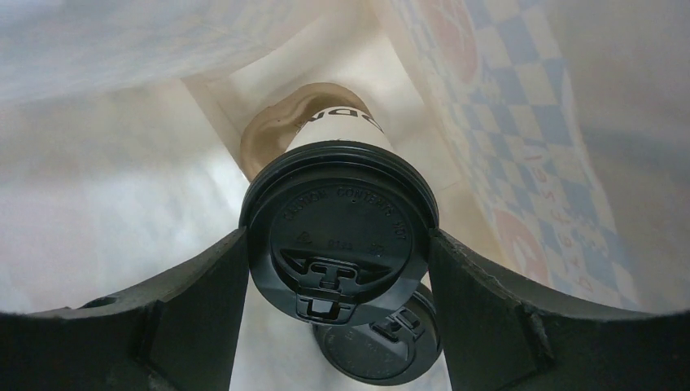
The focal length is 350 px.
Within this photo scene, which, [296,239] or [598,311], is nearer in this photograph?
[598,311]

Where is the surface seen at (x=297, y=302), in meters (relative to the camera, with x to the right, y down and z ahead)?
(-0.020, 0.047, 0.157)

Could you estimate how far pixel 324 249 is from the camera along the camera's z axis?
0.150 m

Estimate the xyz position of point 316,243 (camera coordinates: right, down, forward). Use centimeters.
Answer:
(-1.1, 1.9, 14.8)

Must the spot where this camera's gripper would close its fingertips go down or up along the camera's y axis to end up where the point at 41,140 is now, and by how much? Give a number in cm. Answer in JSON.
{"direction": "up", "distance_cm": 5.7}

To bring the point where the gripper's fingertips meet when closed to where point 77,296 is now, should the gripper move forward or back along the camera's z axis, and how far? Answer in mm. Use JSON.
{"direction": "forward", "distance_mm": 106}

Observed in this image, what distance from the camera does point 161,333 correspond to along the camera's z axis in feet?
0.238

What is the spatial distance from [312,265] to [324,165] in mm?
45

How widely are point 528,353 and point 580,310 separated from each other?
13 mm

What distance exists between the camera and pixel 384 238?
0.477ft

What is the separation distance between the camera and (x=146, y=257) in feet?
0.909

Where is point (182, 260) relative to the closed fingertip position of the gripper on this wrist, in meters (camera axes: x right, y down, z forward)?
(-0.131, 0.035, 0.139)

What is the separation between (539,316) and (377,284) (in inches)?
3.84

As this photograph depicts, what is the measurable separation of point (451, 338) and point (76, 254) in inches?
10.71

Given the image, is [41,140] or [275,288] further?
[41,140]

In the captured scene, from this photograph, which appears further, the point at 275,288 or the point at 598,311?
the point at 275,288

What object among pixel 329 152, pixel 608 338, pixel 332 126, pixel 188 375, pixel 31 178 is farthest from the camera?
pixel 31 178

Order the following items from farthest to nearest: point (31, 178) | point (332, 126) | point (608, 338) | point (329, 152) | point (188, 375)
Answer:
point (31, 178) → point (332, 126) → point (329, 152) → point (188, 375) → point (608, 338)

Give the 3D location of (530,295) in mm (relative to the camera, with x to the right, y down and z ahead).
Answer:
(42, 22, 79)

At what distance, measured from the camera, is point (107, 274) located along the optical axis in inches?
10.44

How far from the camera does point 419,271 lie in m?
0.150

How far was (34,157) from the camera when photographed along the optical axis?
24.7 centimetres

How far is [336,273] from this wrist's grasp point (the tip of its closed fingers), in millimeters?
18

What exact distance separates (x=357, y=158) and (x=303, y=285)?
2.49 inches

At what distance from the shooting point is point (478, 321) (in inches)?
3.64

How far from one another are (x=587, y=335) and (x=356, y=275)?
108 millimetres

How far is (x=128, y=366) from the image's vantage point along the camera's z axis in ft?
0.206
